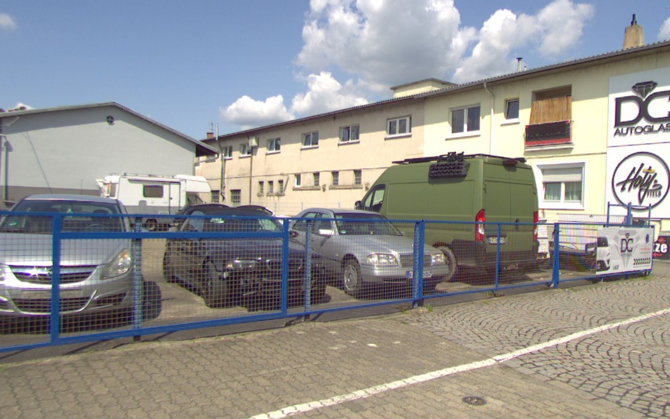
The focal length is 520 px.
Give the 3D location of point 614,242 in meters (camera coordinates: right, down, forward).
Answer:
(6.29, 0.71, 11.40)

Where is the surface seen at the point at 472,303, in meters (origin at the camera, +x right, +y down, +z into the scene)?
(2.19, 1.43, 8.11)

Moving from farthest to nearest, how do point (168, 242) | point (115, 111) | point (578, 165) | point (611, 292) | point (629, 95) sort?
point (115, 111)
point (578, 165)
point (629, 95)
point (611, 292)
point (168, 242)

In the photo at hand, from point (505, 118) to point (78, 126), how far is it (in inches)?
946

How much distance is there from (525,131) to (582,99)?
8.72ft

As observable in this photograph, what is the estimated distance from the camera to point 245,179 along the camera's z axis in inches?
1641

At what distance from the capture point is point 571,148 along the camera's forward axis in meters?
20.2

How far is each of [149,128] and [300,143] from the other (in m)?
9.56

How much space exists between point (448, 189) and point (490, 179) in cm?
90

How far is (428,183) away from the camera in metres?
11.2

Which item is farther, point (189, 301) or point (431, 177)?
point (431, 177)

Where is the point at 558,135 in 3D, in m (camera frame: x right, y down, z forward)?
(8.91, -2.86, 20.45)

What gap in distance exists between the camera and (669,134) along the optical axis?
17.3 m

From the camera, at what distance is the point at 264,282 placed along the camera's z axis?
23.2ft

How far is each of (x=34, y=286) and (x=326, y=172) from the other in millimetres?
28065

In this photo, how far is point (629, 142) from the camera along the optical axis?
1840 cm

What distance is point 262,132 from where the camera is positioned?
39.7m

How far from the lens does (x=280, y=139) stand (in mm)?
37557

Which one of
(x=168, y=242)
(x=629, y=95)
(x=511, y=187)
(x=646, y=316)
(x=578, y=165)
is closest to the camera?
(x=168, y=242)

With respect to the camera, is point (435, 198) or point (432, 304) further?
point (435, 198)

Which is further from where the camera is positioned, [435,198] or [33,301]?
[435,198]

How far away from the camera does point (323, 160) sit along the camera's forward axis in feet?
110

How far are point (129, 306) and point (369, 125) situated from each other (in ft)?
81.6
